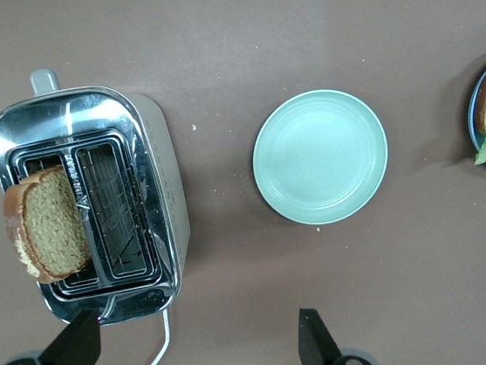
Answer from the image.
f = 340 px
Prompt: For horizontal centring in the photo, must the toaster travel left or right?
Response: right

Prompt: how far and which way, in camera directions (left/right, up/down, forward/back), is the blue plate near (320, 149) from the bread slice near (45, 230)? Measure in meters.
Response: 0.313 right, then 0.097 up, then 0.197 forward

Prompt: Would you say the blue plate near (320, 149) is closer to the viewer than the toaster, or farther from the viewer?
Response: farther

Prompt: For moving the bread slice to the toaster, state the direction in the image: up or down.
Response: up

